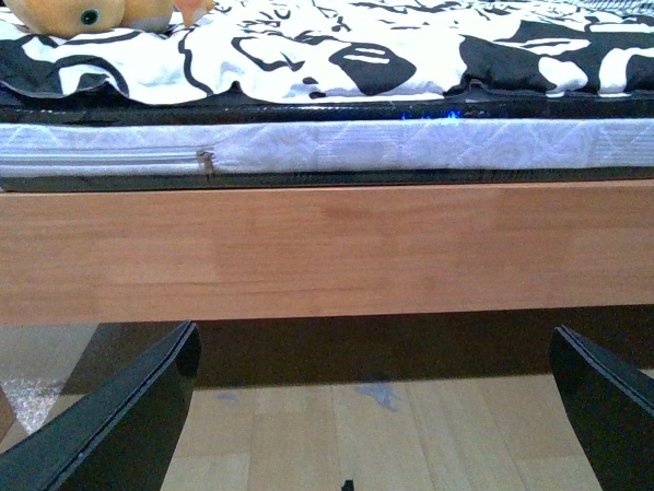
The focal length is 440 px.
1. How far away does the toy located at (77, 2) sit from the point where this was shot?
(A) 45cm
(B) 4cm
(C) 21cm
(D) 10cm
A
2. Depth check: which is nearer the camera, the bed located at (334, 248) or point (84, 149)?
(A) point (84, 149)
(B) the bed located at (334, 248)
A
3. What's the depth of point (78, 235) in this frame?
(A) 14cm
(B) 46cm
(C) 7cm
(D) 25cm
B
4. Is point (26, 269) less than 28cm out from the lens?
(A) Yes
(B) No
B
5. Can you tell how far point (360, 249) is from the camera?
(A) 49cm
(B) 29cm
A
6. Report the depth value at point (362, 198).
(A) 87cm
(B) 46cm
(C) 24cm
B
